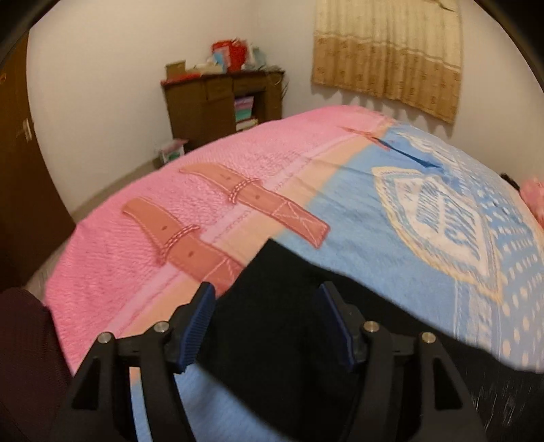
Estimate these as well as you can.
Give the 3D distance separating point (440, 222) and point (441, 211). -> 0.042 m.
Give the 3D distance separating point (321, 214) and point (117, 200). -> 0.349 m.
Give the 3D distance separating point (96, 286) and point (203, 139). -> 1.584 m.
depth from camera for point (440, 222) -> 0.279 m.
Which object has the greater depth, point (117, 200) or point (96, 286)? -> Point (117, 200).
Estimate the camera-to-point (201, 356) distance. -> 0.156 m.
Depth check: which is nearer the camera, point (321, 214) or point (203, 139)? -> Point (321, 214).
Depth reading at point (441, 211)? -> 0.300 m.
